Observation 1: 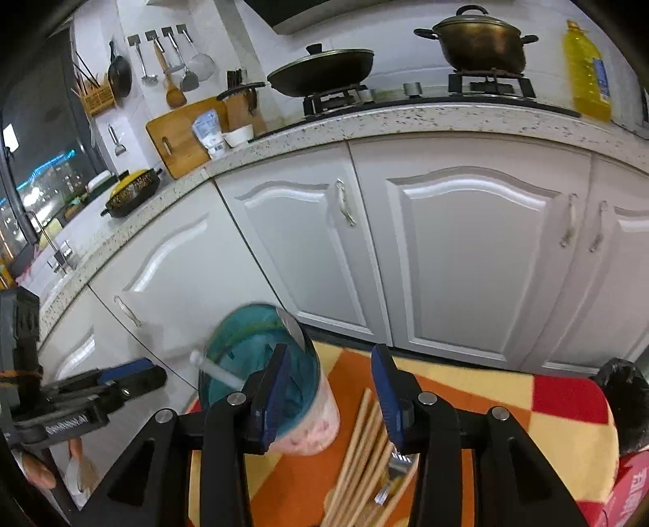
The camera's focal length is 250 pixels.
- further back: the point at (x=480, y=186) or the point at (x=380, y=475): the point at (x=480, y=186)
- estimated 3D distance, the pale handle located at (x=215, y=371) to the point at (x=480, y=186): 45.8 cm
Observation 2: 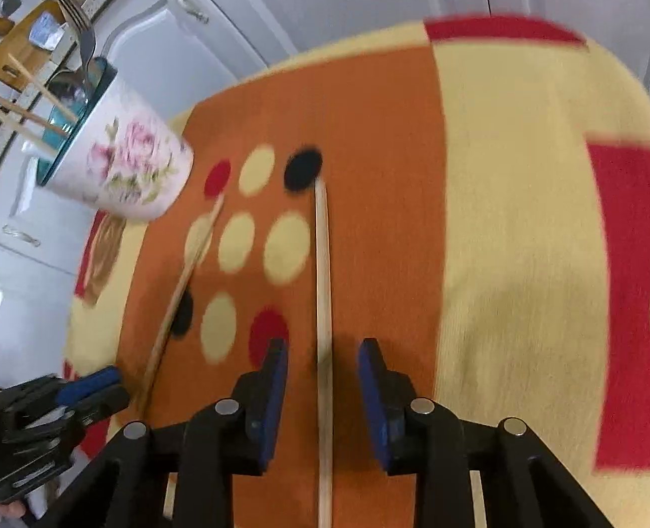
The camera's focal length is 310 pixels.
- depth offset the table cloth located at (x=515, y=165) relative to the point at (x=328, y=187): -4.6 cm
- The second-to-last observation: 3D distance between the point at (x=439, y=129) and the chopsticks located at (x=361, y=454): 43.7 cm
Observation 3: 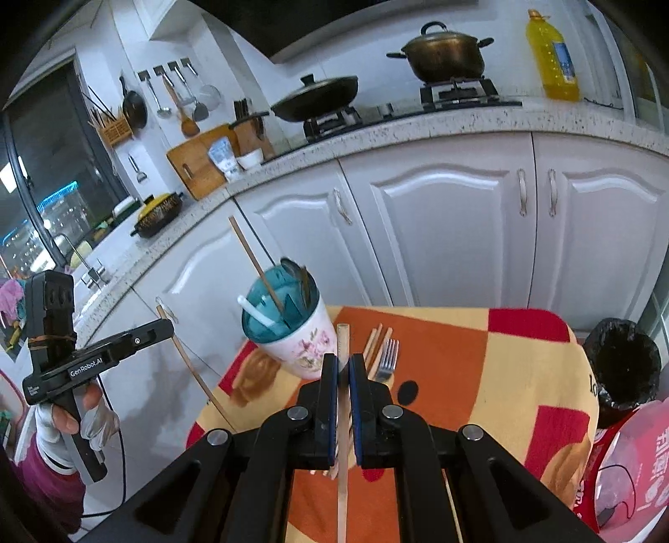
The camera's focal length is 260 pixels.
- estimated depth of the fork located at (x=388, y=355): 36.2 cm
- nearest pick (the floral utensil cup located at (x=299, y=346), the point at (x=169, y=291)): the floral utensil cup located at (x=299, y=346)
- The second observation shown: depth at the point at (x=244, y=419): 7.3 cm
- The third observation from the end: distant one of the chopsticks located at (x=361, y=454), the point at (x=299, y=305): the point at (x=299, y=305)
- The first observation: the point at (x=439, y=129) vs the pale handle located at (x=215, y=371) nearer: the pale handle located at (x=215, y=371)
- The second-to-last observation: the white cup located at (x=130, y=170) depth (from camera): 19.9 cm
